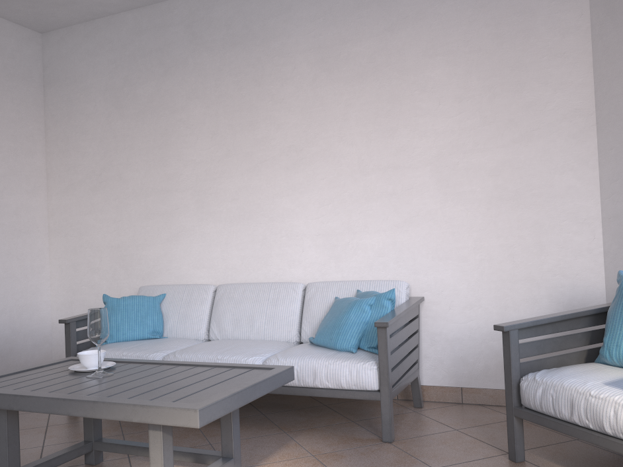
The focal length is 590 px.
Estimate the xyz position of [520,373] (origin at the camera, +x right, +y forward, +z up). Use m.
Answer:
(0.91, 2.57, -0.61)

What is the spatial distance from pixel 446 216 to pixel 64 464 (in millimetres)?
2467

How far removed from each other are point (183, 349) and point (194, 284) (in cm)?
65

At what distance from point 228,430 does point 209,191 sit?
2187 millimetres

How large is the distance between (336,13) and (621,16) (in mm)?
1680

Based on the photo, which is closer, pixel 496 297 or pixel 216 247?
pixel 496 297

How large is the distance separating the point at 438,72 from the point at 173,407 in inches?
104

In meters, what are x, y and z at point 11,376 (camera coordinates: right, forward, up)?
(-1.31, 2.55, -0.63)

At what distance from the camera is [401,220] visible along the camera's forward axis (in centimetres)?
369

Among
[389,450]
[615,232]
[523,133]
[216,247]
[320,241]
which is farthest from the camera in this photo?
[216,247]

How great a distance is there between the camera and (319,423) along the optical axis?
3.25m

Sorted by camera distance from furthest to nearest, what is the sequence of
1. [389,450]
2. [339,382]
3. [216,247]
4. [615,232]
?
[216,247] → [615,232] → [339,382] → [389,450]

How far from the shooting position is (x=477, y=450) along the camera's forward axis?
2713 millimetres

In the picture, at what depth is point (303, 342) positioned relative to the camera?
3.61m

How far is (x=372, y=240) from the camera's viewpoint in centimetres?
377

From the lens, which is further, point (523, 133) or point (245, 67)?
point (245, 67)

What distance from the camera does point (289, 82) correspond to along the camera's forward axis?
4.01 metres

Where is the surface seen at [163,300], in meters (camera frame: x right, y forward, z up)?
(-1.05, 4.12, -0.48)

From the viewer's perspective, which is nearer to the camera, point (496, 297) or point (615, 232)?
point (615, 232)

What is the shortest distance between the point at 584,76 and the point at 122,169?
129 inches

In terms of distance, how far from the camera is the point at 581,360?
8.98 ft

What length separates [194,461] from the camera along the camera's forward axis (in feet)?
8.20

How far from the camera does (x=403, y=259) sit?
3686 millimetres
